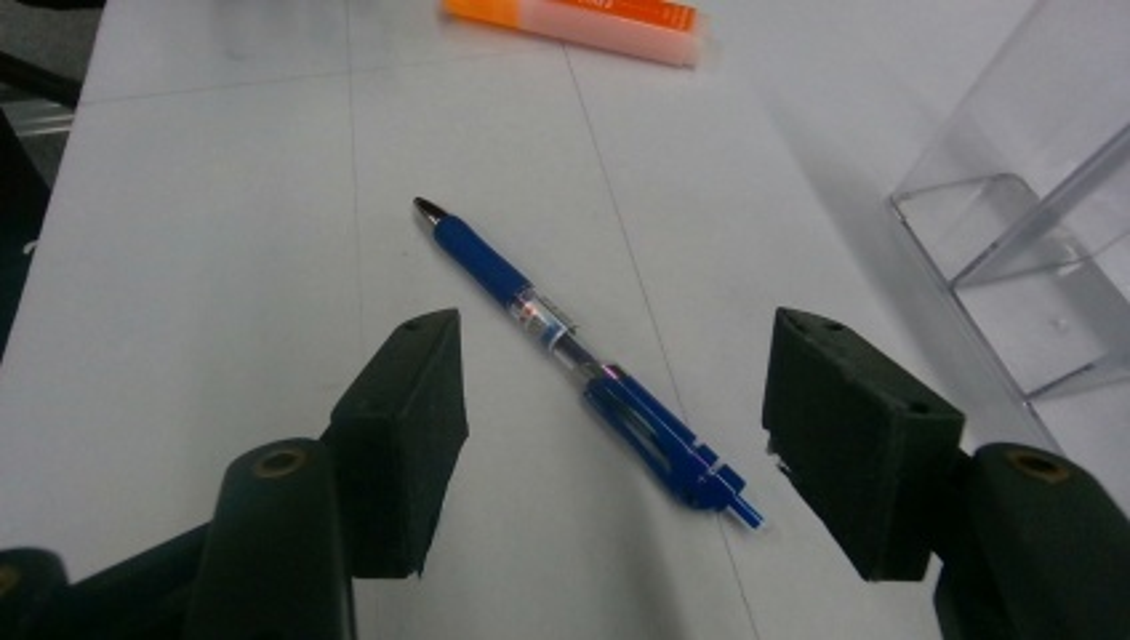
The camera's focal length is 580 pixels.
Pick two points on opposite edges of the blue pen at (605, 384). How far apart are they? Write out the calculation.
True span ≈ 14.0 cm
Opposite edges: (418, 197), (729, 508)
Span in pixels = √((729 − 418)² + (508 − 197)²) = 440 px
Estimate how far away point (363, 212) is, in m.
0.207
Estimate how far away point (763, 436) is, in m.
0.170
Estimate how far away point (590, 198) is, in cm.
21.3
